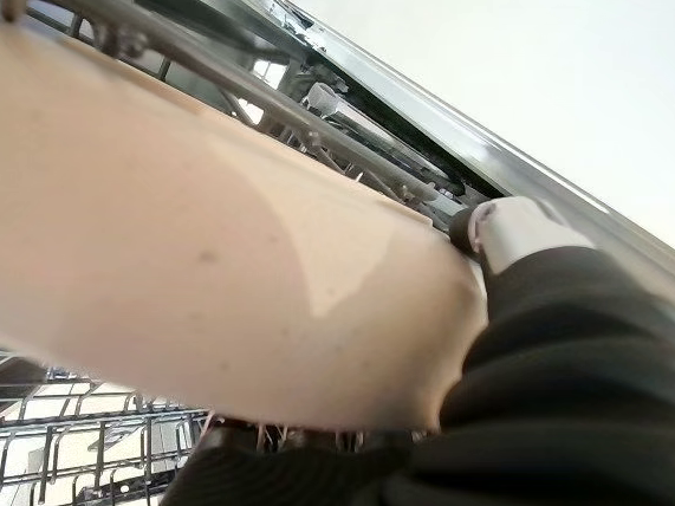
* **camera depth of the plate near column 207, row 253 (centimeters):** 7.5
* **camera depth of point column 299, row 391 (centimeters):** 8.3
* **camera depth of point column 253, row 239 (centimeters):** 7.8
